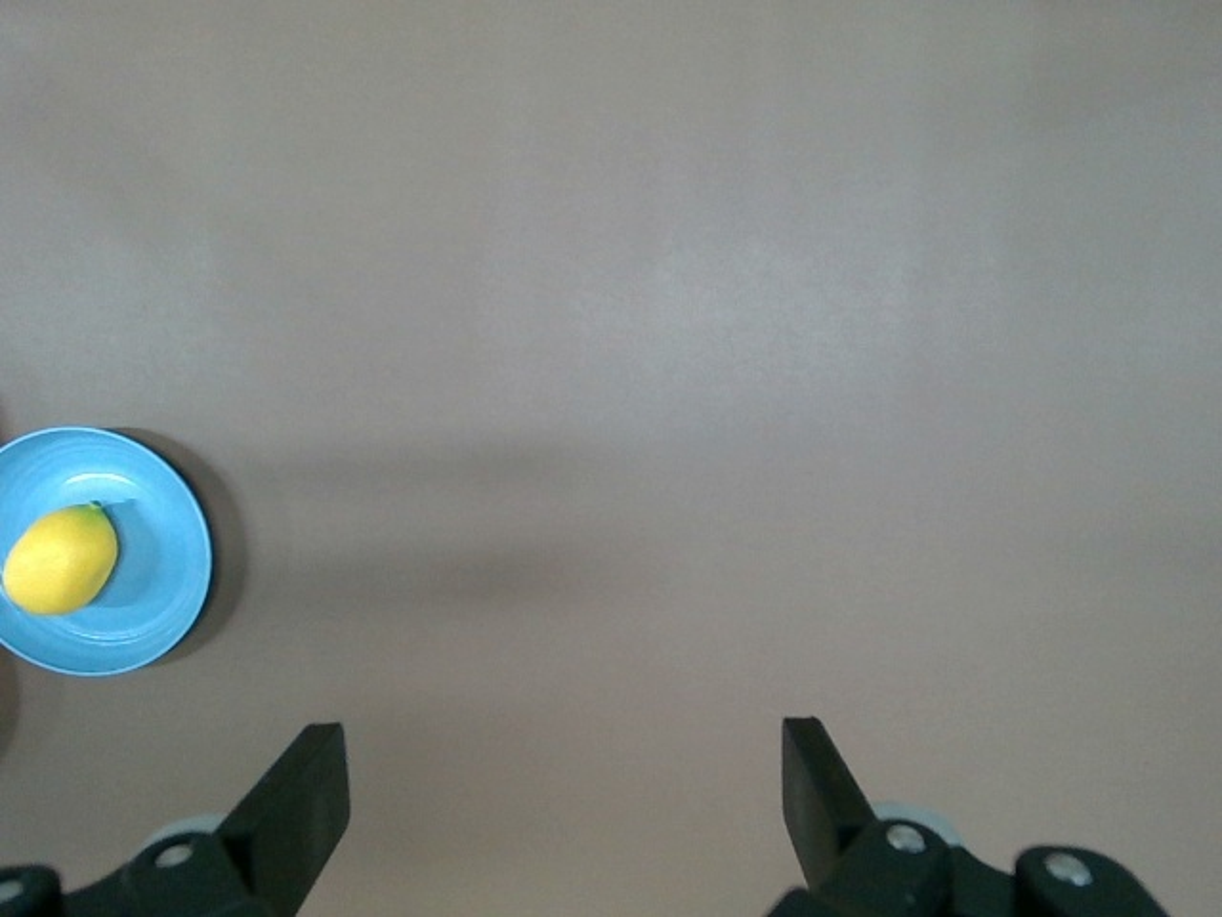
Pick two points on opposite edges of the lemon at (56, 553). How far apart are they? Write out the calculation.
Physical size ≈ 6.5 cm
Opposite edges: (30, 527), (96, 593)
Size in pixels = √((96 − 30)² + (593 − 527)²) = 93 px
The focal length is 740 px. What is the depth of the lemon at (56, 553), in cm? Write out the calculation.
Distance from the camera = focal length × physical size ÷ size in pixels = 740 × 6.5 ÷ 93 = 51.7 cm
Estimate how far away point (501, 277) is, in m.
0.571
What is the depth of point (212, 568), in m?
0.600
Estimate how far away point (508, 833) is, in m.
0.623
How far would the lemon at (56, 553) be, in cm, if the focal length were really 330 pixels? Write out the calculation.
Distance from the camera = focal length × physical size ÷ size in pixels = 330 × 6.5 ÷ 93 = 23.1 cm
